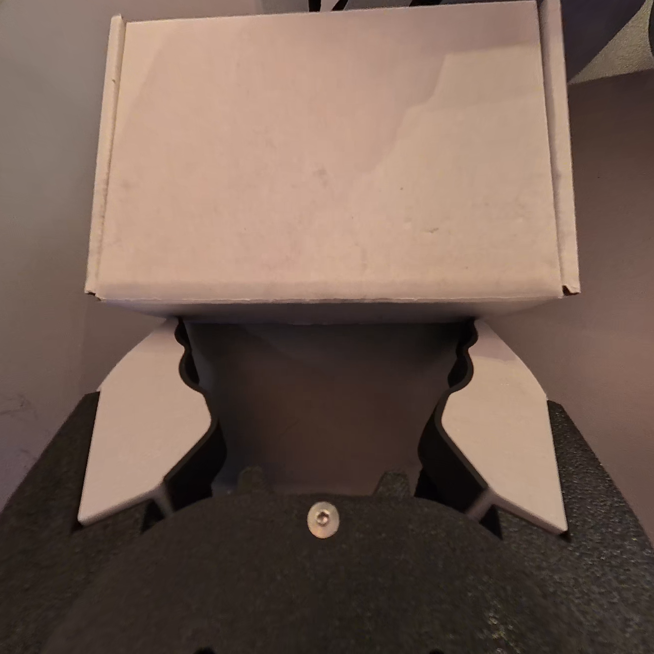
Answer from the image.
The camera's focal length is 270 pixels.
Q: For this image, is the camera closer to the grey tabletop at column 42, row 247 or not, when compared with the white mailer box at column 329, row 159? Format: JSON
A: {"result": false}
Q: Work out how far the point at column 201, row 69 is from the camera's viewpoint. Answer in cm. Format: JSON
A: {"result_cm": 9.5}
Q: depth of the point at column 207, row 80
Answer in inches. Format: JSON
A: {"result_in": 3.7}
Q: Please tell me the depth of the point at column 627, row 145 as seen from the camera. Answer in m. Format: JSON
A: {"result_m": 0.143}
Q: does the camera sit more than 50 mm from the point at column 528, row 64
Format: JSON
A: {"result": true}
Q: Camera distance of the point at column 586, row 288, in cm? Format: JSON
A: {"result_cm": 13.6}
